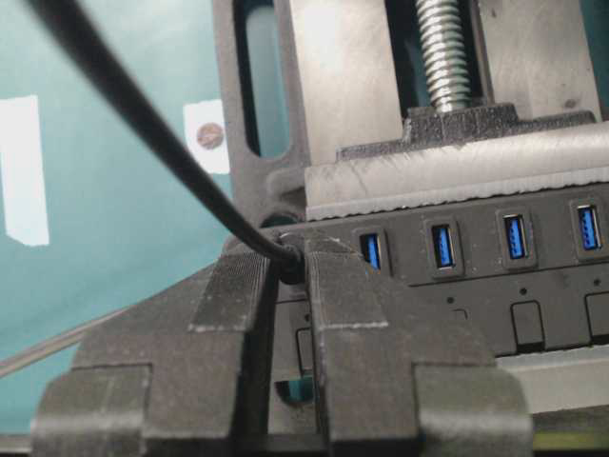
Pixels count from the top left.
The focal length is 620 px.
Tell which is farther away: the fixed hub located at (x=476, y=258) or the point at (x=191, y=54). point at (x=191, y=54)
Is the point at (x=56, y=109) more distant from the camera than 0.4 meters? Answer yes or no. no
